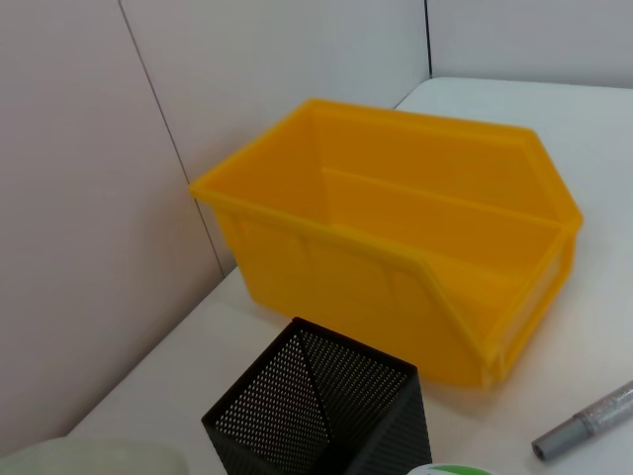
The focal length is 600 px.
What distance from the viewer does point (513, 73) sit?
27.21 inches

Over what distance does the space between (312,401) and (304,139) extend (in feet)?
0.717

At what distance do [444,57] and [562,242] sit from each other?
41.3cm

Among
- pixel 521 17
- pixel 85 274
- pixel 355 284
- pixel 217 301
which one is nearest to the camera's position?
pixel 355 284

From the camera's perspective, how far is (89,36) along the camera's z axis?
15.01 inches

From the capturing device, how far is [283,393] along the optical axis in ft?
1.011

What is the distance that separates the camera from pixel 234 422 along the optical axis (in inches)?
11.14

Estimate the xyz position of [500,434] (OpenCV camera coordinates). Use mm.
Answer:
(110, 113, 351)

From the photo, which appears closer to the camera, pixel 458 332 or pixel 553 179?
pixel 458 332

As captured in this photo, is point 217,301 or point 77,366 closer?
point 77,366

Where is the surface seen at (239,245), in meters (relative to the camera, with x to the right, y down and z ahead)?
(-0.049, 0.004, 0.423)

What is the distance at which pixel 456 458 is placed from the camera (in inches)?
13.57

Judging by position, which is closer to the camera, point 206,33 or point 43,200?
point 43,200

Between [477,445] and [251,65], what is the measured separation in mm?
336

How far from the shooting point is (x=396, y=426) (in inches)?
10.11

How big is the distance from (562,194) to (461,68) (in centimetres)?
38.0

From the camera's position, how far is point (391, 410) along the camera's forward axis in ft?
0.818

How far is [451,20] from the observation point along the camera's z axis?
27.32 inches

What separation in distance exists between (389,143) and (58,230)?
0.768 ft

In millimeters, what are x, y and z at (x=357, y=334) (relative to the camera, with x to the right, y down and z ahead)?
(32, 64, 402)

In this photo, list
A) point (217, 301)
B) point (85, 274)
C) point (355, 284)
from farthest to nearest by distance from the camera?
1. point (217, 301)
2. point (85, 274)
3. point (355, 284)

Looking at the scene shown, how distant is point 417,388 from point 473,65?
1.779 ft

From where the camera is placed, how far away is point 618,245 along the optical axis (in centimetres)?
45.0
